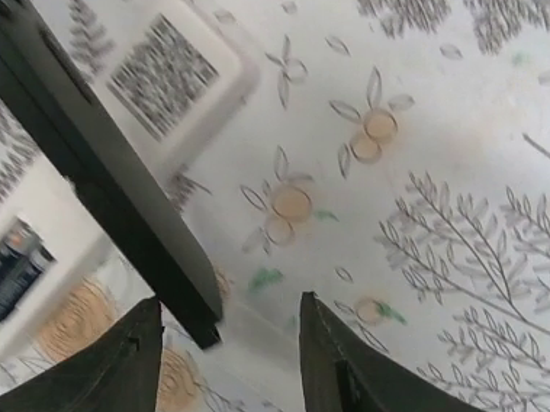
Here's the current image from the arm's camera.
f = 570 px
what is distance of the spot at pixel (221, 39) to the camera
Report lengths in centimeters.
16.7
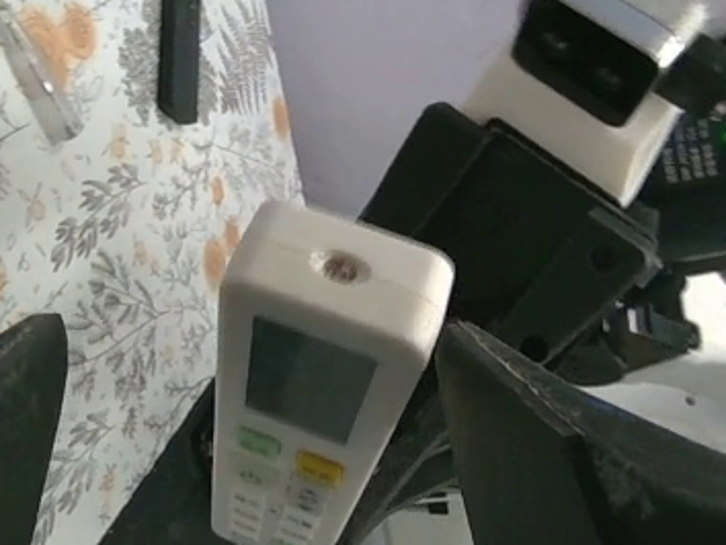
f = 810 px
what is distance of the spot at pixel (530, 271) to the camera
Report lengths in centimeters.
24.4
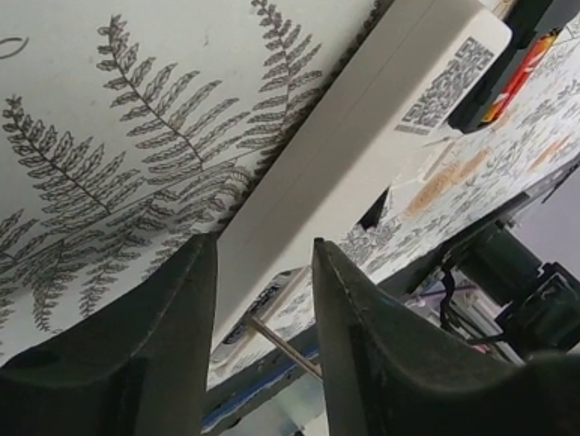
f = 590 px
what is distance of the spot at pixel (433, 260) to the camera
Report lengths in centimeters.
55.1
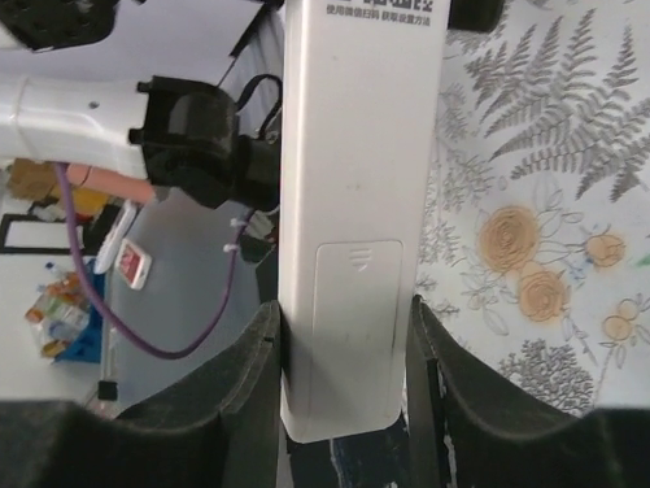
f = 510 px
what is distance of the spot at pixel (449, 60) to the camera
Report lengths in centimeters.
36.8
